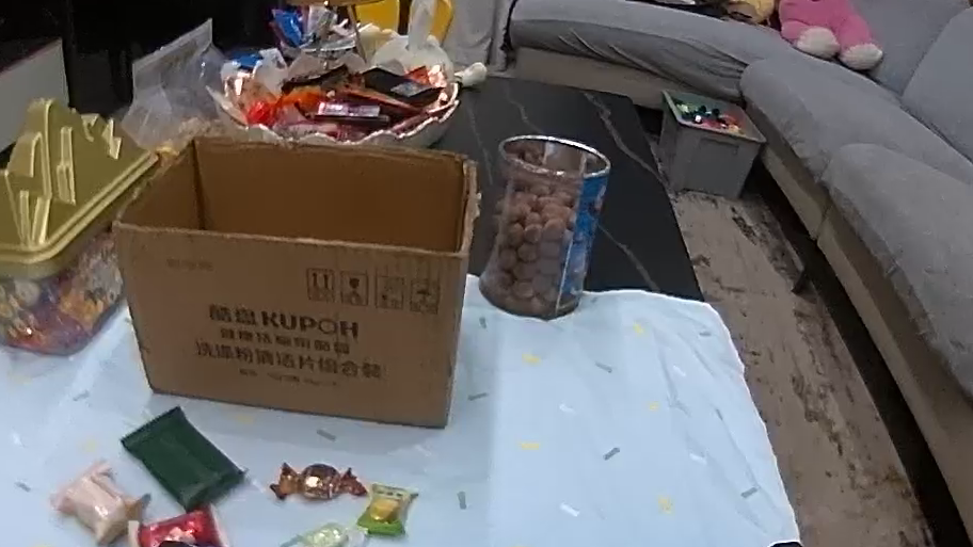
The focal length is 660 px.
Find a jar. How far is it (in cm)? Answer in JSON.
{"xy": [556, 181], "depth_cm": 52.0}
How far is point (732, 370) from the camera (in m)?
0.568
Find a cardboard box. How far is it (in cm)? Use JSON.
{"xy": [289, 277], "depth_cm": 39.2}
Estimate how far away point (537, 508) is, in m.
0.433
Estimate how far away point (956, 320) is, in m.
0.794
